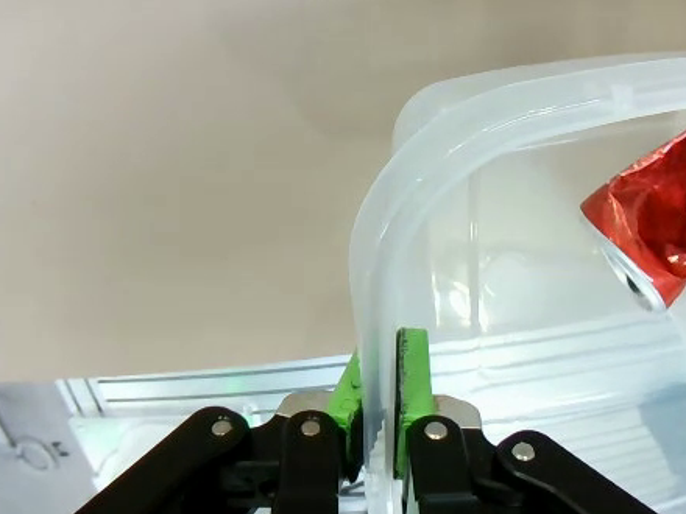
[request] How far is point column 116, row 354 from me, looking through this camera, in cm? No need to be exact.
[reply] 41
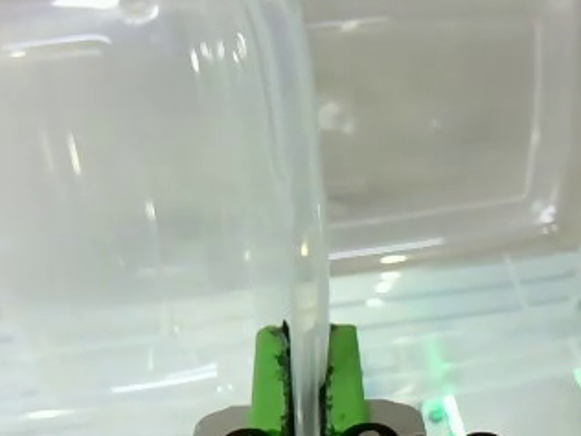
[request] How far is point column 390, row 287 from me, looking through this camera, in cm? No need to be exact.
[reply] 40
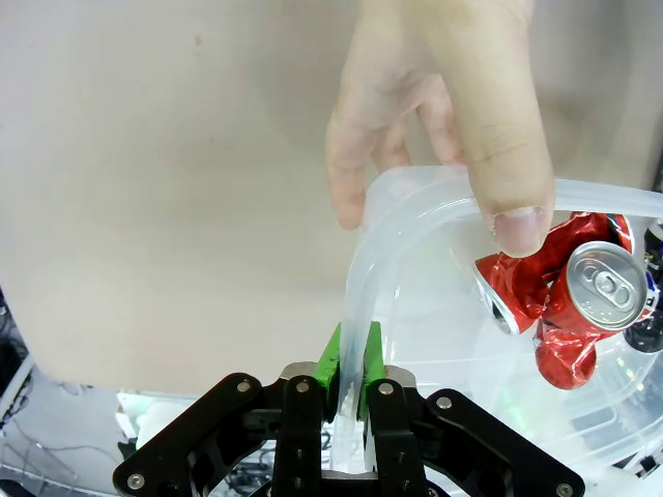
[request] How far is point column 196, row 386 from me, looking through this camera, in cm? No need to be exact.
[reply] 46
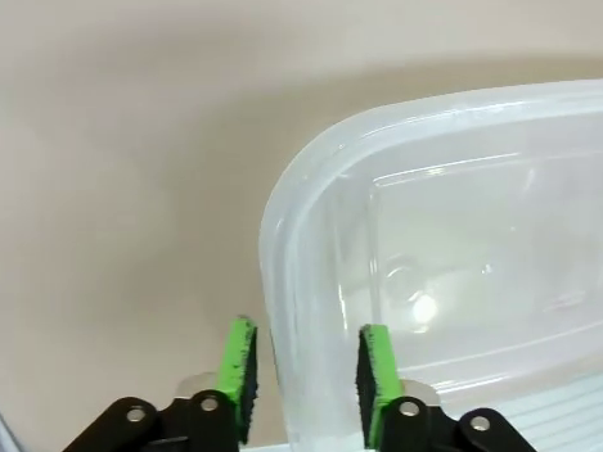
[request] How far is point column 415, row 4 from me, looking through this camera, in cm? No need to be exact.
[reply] 18
